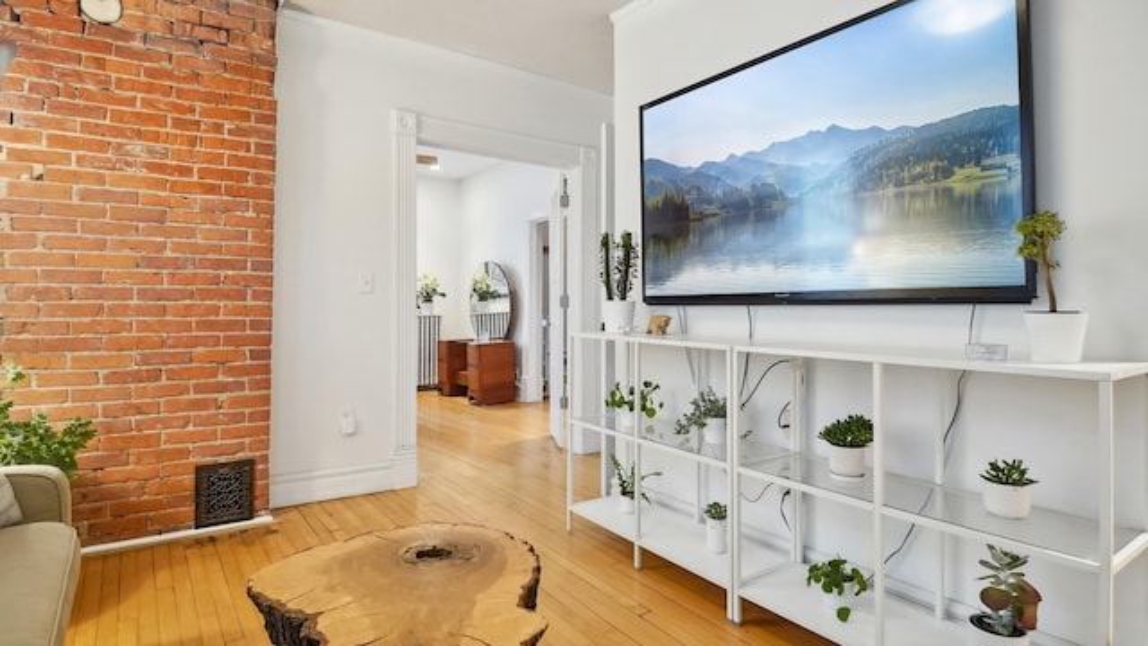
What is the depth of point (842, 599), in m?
1.836
